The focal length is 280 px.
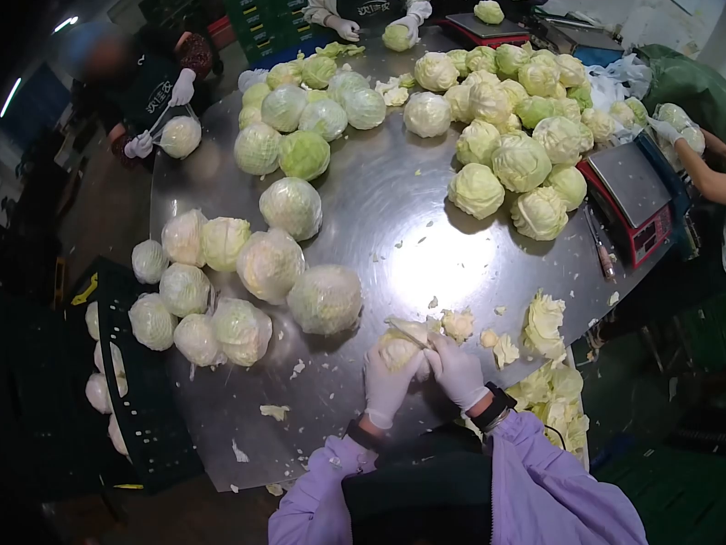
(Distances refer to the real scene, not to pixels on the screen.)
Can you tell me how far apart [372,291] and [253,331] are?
25.9 cm

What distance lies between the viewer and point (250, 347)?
50.5cm

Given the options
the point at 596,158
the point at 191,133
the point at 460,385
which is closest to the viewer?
the point at 460,385

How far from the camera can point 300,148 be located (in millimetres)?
584

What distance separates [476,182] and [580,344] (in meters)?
1.27

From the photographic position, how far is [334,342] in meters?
0.58

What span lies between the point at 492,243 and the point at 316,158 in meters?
0.44

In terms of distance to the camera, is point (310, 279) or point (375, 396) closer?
point (375, 396)

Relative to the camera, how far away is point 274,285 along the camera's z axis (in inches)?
20.21

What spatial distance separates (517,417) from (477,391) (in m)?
0.08

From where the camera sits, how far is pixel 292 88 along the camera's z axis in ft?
2.05

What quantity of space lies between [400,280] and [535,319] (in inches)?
11.94

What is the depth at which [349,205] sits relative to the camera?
657 mm

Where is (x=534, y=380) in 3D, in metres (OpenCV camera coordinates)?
(0.484, 0.318, 0.659)

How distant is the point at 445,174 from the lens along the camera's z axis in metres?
0.65

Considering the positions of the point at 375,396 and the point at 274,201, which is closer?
the point at 375,396

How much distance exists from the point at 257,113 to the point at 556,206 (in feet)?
2.61

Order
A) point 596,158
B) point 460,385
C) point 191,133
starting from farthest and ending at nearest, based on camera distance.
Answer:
point 191,133 > point 596,158 > point 460,385

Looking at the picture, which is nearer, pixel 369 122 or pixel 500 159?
pixel 500 159

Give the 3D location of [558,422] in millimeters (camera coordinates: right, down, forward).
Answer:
(533, 429, 565)

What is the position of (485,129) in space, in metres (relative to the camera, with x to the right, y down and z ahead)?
(0.266, -0.322, 0.528)

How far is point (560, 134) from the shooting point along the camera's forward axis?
16.80 inches

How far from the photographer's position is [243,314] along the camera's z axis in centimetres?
50.3
